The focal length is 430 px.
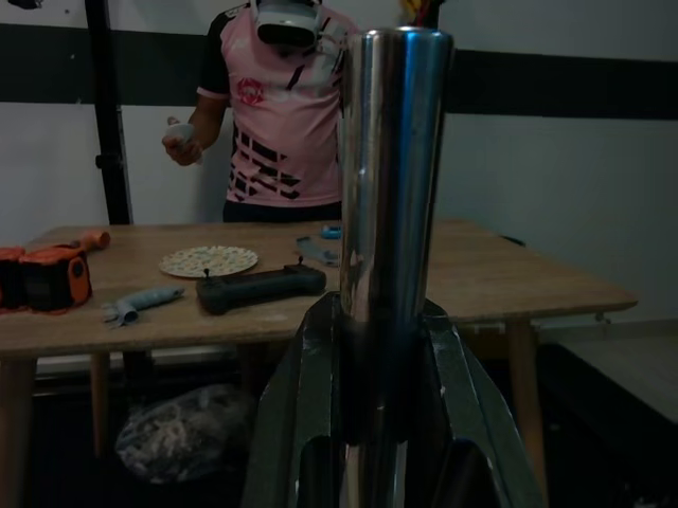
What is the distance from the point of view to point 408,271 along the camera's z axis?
7.4cm

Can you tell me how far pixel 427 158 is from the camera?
0.229ft

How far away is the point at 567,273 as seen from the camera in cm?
75.0

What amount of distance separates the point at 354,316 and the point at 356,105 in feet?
0.123

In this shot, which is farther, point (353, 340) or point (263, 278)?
point (263, 278)

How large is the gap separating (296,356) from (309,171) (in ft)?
3.230

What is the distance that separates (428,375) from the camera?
75 millimetres

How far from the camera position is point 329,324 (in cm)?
8.3

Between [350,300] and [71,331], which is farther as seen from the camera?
[71,331]

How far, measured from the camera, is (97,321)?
1.788 feet

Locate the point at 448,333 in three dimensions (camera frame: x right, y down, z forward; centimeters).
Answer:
(2.1, 1.5, 8.0)

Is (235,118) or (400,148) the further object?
(235,118)

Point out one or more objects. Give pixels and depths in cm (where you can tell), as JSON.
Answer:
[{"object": "wooden table", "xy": [507, 277]}, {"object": "black handset", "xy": [261, 287], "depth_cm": 60.8}, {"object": "person", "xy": [281, 116], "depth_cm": 98.2}]

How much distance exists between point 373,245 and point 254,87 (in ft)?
3.282

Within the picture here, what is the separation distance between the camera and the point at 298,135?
99.8 cm

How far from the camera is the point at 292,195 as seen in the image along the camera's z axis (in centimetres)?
103.8

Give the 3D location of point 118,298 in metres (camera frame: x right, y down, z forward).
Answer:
(-0.317, 0.062, 0.608)

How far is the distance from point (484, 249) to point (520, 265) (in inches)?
3.82
